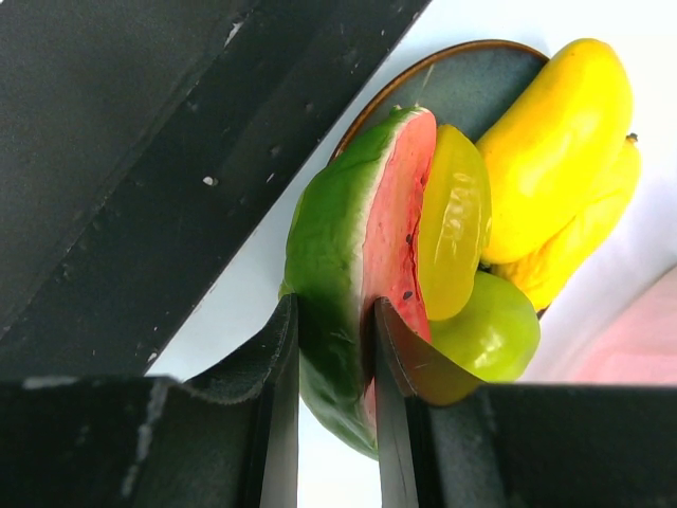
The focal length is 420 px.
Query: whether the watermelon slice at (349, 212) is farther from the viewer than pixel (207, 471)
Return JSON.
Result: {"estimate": true}
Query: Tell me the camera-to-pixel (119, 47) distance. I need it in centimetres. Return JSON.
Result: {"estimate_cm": 14.8}
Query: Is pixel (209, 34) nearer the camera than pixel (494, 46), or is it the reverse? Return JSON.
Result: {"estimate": "pixel (209, 34)"}
